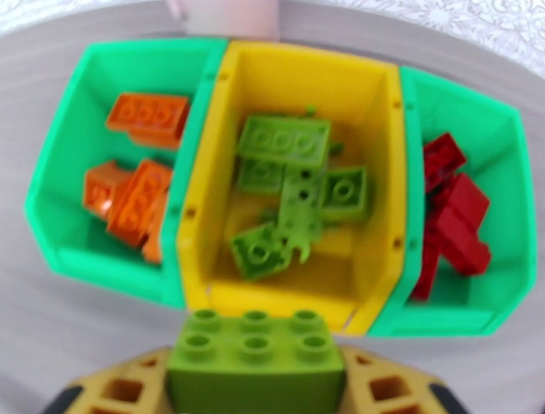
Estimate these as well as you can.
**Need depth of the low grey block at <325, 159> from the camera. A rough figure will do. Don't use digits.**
Low grey block not visible.

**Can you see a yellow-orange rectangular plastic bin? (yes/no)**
Yes.

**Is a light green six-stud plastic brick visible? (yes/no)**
Yes.

